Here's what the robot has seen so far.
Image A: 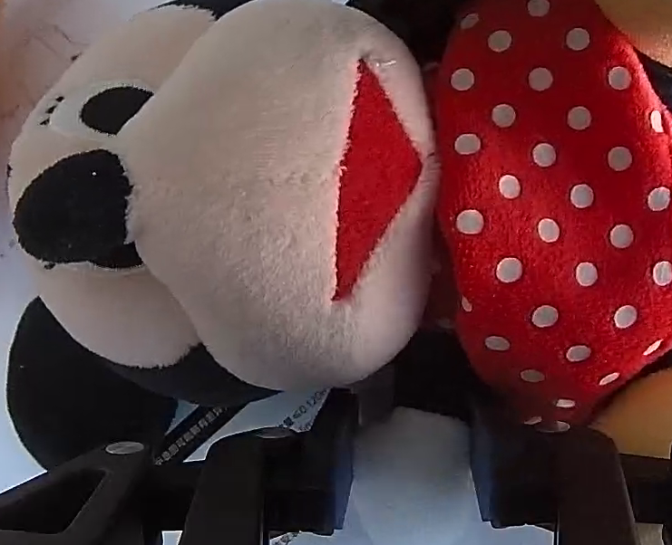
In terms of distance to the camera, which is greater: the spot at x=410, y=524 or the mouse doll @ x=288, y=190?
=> I think the spot at x=410, y=524.
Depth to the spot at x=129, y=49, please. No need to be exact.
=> Depth: 110 mm.
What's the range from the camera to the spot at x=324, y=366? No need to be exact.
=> Looks like 109 mm.
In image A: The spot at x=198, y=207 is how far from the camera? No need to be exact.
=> Roughly 96 mm.
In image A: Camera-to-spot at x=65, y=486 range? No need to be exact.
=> Around 88 mm.
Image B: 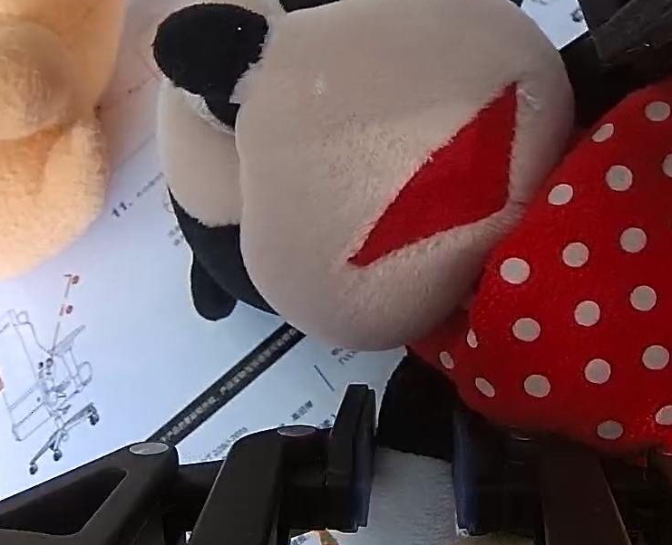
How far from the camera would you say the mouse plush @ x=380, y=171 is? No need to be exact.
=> Around 98 mm.
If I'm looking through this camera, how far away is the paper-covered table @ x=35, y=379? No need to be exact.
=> Around 258 mm.
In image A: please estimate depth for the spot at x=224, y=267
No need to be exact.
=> I'd say 99 mm.
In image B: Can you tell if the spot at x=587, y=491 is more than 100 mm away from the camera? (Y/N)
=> N.
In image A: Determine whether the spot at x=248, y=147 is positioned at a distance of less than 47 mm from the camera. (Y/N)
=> N.
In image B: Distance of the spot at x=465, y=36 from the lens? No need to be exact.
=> It's roughly 98 mm from the lens.
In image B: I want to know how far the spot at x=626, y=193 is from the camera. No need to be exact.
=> The camera is 93 mm from the spot at x=626, y=193.
